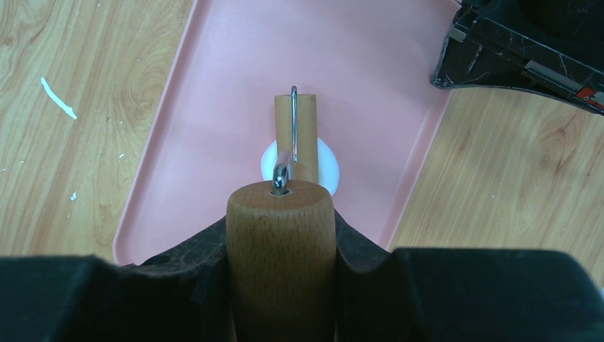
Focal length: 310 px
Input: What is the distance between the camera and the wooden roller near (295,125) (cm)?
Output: 22.3 centimeters.
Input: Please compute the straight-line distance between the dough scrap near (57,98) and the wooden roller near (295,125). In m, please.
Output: 0.172 meters.
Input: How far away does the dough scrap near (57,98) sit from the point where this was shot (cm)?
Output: 21.6 centimeters.
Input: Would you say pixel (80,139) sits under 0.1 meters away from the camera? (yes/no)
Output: No.
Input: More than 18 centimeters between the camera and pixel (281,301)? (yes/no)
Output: No.
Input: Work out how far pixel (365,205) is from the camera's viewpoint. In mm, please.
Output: 280 millimeters.
